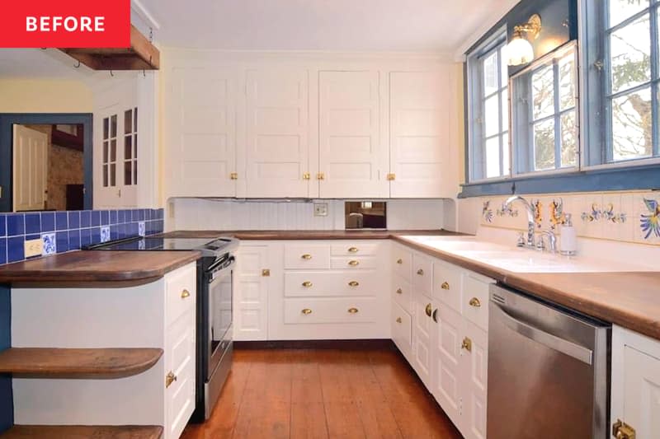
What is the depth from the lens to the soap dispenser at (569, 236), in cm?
174.7
